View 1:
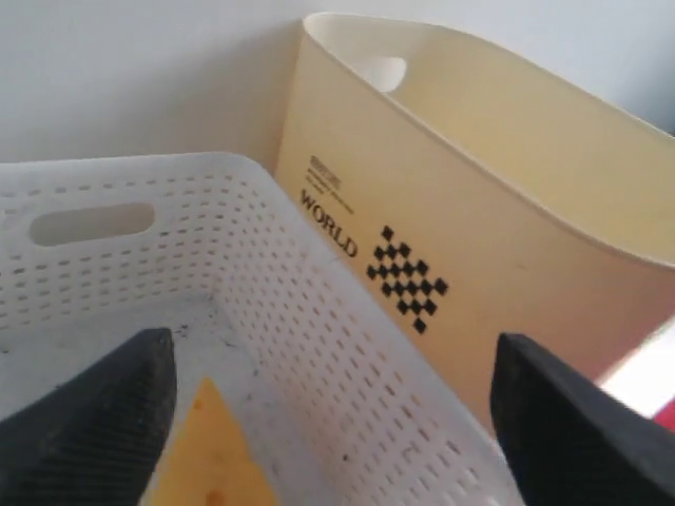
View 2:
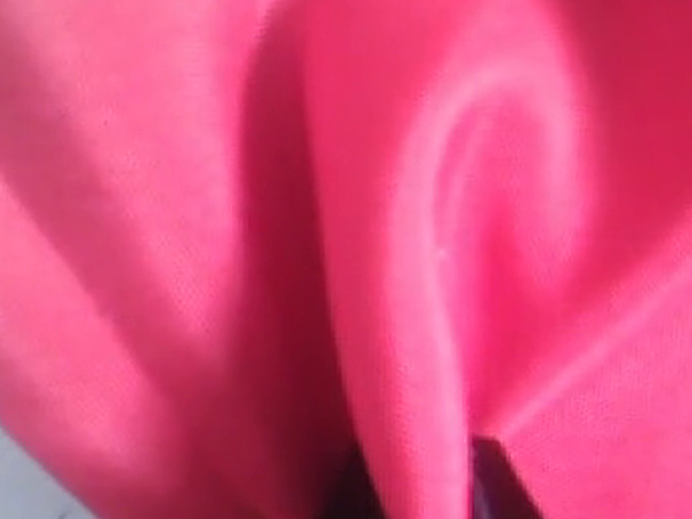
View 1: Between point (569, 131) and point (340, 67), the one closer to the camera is point (340, 67).
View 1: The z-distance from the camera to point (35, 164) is 22.2 centimetres.
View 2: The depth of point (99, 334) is 11.5 centimetres.
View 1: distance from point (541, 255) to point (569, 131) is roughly 18.4 centimetres
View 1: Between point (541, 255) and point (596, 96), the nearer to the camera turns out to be point (541, 255).
